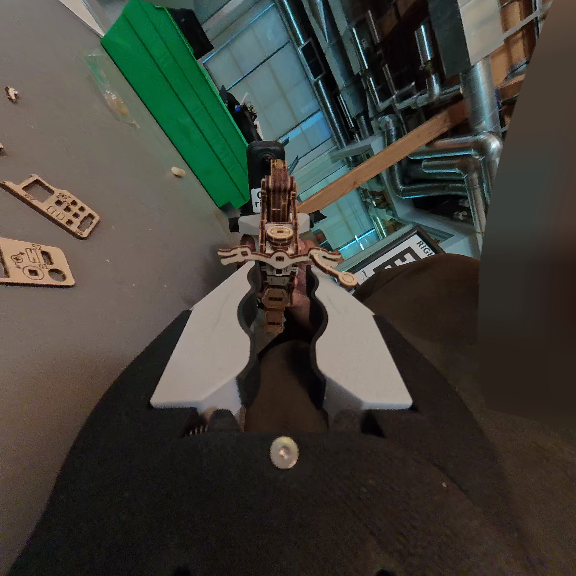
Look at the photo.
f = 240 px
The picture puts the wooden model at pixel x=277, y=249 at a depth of 13.7 centimetres.
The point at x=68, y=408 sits 9.4 centimetres from the camera.
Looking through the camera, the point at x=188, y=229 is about 27.9 centimetres away.
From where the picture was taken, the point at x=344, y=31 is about 350.4 centimetres away.
